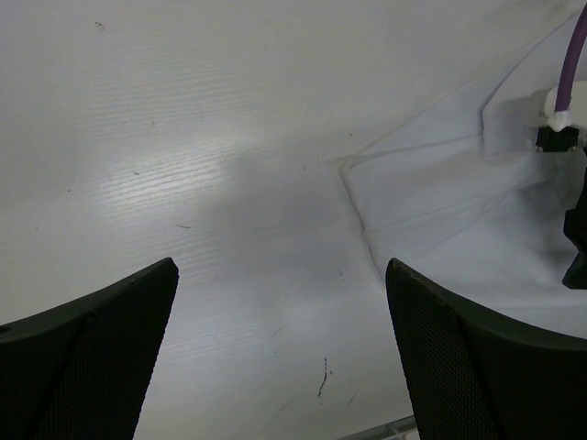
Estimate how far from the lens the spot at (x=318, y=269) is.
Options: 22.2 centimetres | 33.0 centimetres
33.0 centimetres
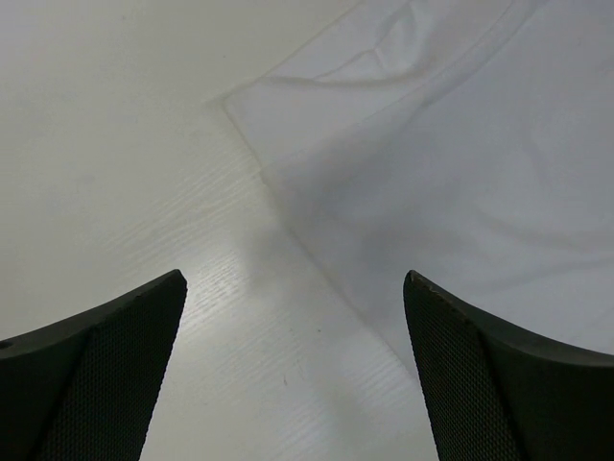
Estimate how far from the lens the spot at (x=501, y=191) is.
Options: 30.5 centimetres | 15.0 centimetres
30.5 centimetres
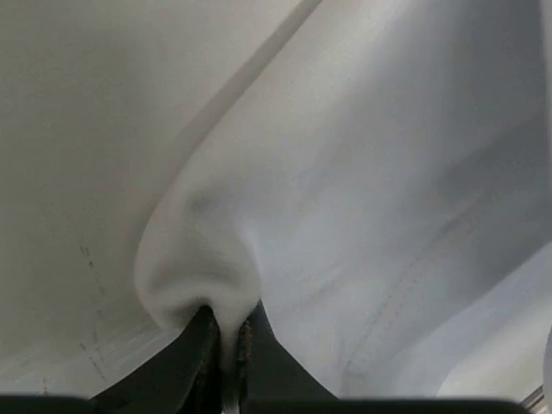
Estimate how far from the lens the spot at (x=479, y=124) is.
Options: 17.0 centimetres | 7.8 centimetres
17.0 centimetres
